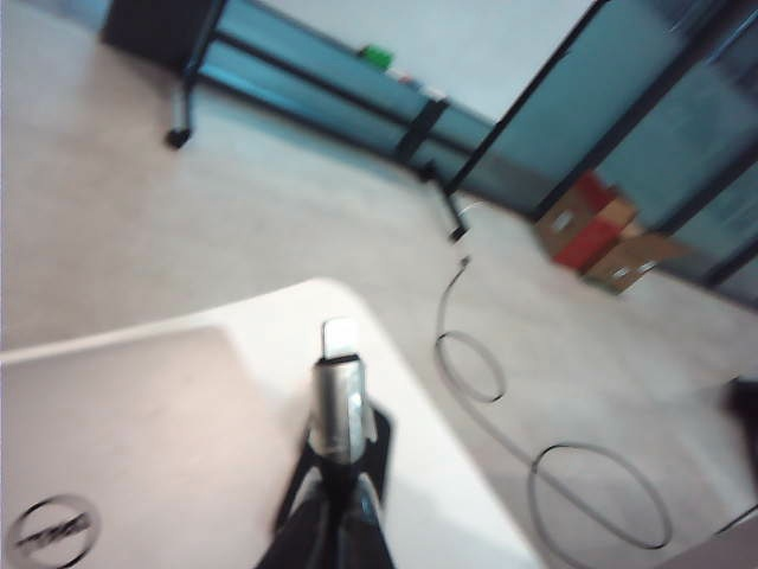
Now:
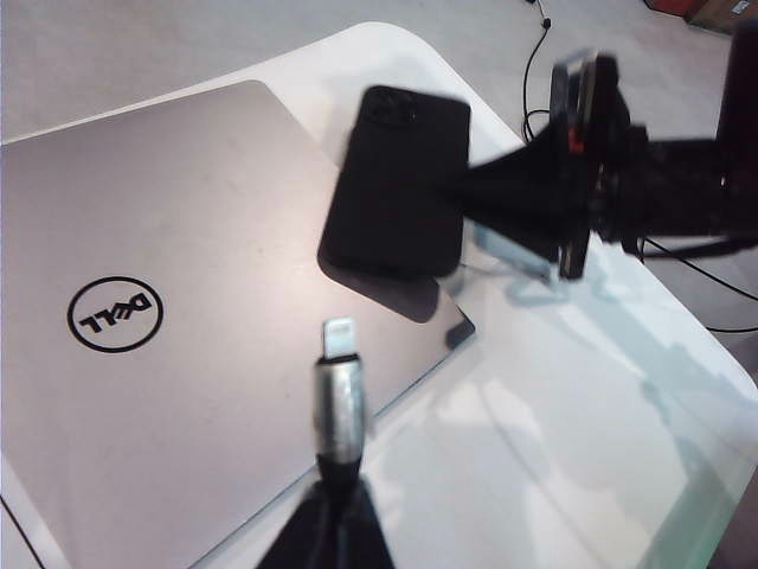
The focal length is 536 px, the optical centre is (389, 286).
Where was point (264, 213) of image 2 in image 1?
[201, 447]
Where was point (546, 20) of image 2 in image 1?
[466, 257]
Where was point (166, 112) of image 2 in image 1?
[138, 348]
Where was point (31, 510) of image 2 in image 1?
out of view
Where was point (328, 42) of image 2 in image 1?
[281, 293]
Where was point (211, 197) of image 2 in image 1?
[159, 429]
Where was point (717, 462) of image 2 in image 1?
out of view
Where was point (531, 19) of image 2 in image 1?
[453, 254]
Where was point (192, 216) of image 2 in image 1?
[140, 445]
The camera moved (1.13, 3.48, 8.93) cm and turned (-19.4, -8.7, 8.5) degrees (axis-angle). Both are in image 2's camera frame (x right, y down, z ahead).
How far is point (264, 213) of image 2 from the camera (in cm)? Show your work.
In image 1: (201, 447)
Lens distortion: small
Corrected for the turn = (201, 447) rotated by (19.4, 8.7, -8.5) degrees = (306, 277)
Shift in y = 277 - 213 = 64 px
Pixels from centre = 277 - 286 = -9 px
Depth = (focal length × move down - pixels from centre × move ahead) / shift = (536 × 3.48 - (-9) × 8.93) / 64 = (1865.28 - (-80.37)) / 64 = 1945.65 / 64 = 30.4 cm
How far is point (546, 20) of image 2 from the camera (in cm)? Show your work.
In image 1: (466, 257)
Lens distortion: small
Corrected for the turn = (466, 257) rotated by (19.4, 8.7, -8.5) degrees = (542, 40)
Shift in y = 40 - 20 = 20 px
Pixels from centre = 40 - 286 = -246 px
Depth = (focal length × move down - pixels from centre × move ahead) / shift = (536 × 3.48 - (-246) × 8.93) / 20 = (1865.28 - (-2196.78)) / 20 = 4062.06 / 20 = 203.1 cm
